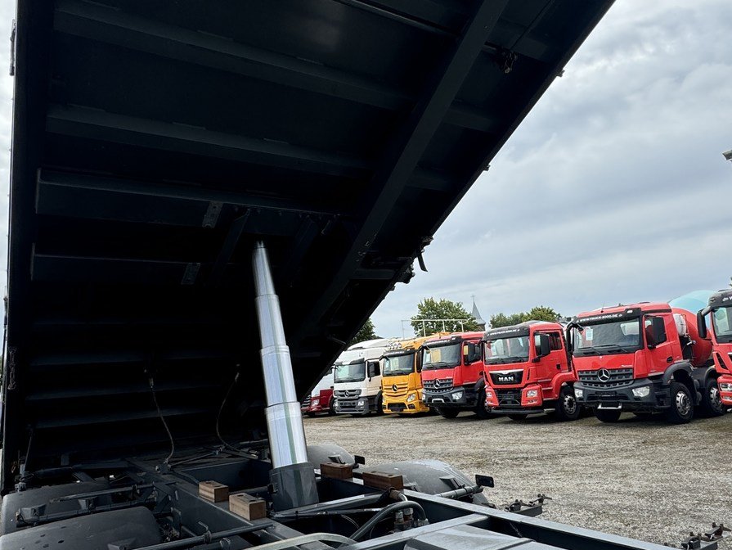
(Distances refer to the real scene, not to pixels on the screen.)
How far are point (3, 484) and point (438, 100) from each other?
166 inches

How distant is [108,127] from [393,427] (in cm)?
1380

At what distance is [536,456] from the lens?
8.50 meters

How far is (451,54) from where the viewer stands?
2501mm

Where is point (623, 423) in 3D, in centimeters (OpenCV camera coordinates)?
(545, 314, 1206)

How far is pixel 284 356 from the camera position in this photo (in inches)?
114

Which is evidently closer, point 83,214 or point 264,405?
point 83,214

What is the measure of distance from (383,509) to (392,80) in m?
1.92

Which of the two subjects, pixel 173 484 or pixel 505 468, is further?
pixel 505 468

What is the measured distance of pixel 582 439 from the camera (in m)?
10.1

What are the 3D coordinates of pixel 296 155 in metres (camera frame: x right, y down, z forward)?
(-0.36, -0.62, 2.88)

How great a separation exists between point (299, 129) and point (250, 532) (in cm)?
184

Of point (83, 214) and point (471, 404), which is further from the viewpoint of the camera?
point (471, 404)

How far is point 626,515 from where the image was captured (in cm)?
493

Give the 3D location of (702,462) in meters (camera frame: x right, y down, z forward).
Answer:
(4.24, 2.35, 7.19)

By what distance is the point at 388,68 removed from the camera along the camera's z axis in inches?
106

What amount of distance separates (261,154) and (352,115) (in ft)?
1.64

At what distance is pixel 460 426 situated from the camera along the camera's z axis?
14.1 meters

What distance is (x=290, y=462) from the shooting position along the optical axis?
103 inches

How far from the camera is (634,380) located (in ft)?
35.9

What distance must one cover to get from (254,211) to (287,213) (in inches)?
7.2

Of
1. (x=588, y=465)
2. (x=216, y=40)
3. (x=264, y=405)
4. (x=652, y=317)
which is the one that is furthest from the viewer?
(x=652, y=317)

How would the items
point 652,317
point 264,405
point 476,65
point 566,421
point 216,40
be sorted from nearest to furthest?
point 216,40 < point 476,65 < point 264,405 < point 652,317 < point 566,421
